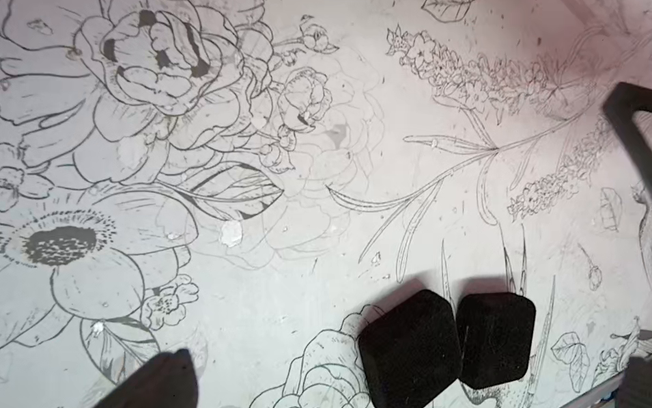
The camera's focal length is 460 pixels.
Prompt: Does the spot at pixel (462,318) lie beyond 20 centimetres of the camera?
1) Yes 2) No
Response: 1

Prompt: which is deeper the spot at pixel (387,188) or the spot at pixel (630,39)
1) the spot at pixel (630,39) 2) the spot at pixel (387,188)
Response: 1

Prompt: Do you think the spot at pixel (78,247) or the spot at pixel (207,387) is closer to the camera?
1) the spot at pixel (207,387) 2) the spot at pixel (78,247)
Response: 2

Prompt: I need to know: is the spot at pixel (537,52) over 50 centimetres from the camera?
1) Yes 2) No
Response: 2

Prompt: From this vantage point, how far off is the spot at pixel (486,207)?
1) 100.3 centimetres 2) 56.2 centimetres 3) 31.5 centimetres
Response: 3

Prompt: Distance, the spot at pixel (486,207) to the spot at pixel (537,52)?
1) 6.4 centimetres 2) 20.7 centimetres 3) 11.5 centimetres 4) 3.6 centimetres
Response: 3

